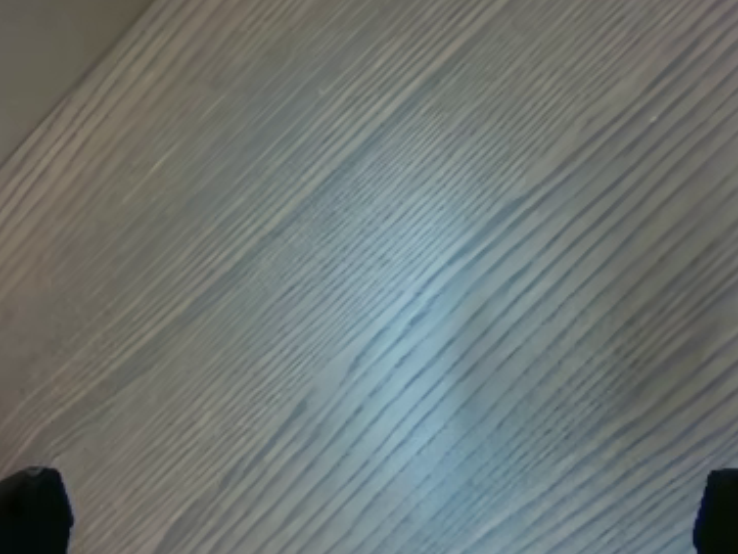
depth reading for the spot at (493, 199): 370 mm
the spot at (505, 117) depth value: 371 mm
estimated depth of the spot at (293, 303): 394 mm
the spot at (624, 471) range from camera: 350 mm
